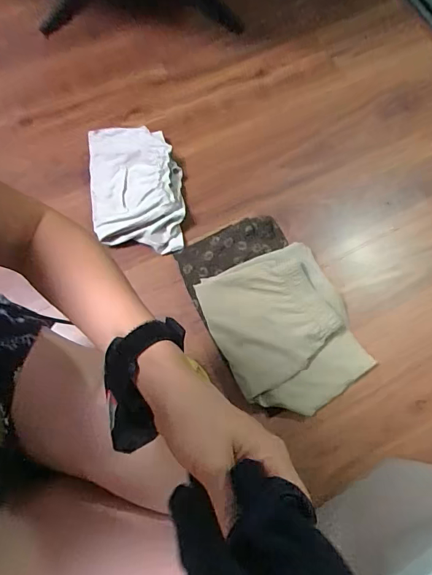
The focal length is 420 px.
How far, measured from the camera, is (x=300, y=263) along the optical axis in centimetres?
87.0

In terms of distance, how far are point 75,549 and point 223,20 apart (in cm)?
132.6

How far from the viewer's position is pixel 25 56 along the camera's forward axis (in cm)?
101.4

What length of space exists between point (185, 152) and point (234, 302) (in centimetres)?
41.7

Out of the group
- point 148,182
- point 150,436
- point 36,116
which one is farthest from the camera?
point 36,116

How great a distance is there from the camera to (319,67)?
1139 millimetres

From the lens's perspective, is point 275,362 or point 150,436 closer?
point 150,436

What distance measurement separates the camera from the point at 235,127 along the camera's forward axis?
1021mm

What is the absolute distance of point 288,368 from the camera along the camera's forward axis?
2.613 feet

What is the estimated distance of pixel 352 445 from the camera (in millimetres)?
839

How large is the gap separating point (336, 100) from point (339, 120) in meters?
0.07

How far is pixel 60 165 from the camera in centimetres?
104.4

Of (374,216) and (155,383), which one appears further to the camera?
(374,216)

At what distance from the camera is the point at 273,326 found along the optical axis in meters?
0.81

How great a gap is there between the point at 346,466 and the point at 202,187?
0.69 meters

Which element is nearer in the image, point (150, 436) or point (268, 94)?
point (150, 436)

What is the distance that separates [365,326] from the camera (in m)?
0.92

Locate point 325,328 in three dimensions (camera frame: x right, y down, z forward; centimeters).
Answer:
(21.5, 8.0, 82.0)

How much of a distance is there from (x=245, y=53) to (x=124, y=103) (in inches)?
13.86

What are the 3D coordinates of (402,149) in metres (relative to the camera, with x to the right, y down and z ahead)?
(0.481, -0.355, 1.075)

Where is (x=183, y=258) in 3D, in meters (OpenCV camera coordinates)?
(-0.068, -0.060, 0.878)

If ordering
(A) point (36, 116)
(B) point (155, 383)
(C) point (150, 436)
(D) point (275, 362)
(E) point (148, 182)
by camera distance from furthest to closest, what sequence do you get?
(A) point (36, 116)
(E) point (148, 182)
(D) point (275, 362)
(C) point (150, 436)
(B) point (155, 383)

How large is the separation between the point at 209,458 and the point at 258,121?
93.3 cm
